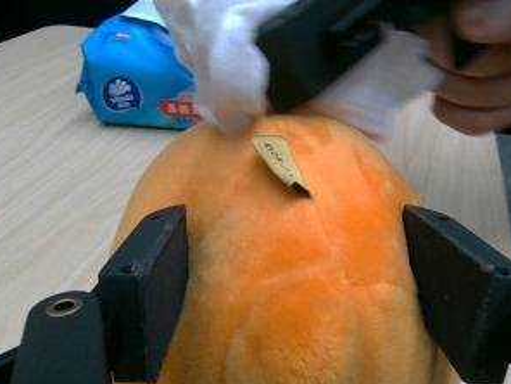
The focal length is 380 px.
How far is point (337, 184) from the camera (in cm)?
8.8
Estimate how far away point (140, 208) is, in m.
0.103
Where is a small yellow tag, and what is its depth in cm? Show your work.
Position in the image: (280, 165)
Endpoints: (263, 135), (309, 196)
Apparent size = sqrt((309 - 263)**2 + (196 - 135)**2) = 76 px
True size ~ 1.8 cm
Depth = focal length * true size / apparent size = 380 * 1.8 / 76 = 9.0 cm
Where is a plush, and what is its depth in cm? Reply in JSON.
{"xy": [301, 346], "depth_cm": 7.1}
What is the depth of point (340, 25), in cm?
9.7
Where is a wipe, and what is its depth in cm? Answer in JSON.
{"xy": [225, 59], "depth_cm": 9.1}
